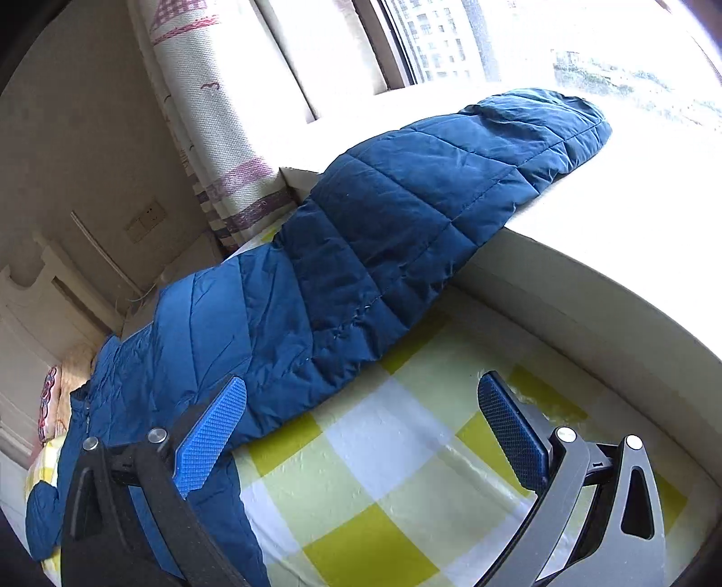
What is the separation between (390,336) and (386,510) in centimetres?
9.8

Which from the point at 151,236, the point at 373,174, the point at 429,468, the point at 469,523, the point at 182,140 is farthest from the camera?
the point at 151,236

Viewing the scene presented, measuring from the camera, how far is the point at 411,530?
107 millimetres

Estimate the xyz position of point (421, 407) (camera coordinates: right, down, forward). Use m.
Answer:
(0.034, 0.064, 0.153)

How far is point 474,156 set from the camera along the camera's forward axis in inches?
5.53

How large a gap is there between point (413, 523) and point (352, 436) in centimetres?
6.6

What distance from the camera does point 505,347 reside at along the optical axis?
15.7 cm

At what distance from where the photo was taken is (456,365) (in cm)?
16.3

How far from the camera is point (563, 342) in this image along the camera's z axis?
131 mm

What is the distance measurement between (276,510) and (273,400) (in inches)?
3.09

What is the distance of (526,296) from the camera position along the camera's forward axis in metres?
0.139

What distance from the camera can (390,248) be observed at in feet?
0.476

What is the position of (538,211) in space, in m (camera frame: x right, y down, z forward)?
(0.090, -0.045, 0.118)

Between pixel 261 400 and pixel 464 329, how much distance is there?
13.5 cm

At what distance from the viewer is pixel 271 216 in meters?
0.380

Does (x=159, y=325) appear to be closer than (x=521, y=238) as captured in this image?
No

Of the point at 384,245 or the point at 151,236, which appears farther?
the point at 151,236
